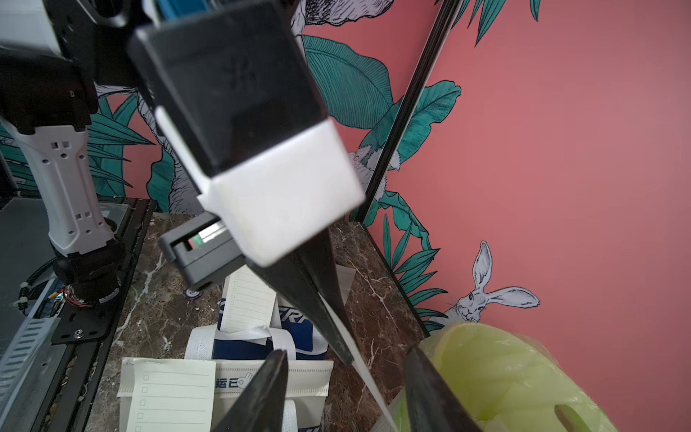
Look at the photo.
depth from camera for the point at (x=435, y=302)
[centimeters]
71.3 centimeters
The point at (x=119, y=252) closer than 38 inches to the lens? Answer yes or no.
Yes
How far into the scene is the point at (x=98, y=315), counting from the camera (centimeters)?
45.4 centimeters
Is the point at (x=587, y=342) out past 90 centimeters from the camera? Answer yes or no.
No
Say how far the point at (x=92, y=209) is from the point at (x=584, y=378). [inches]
34.5 inches
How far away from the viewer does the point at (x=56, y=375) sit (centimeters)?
38.4 centimeters
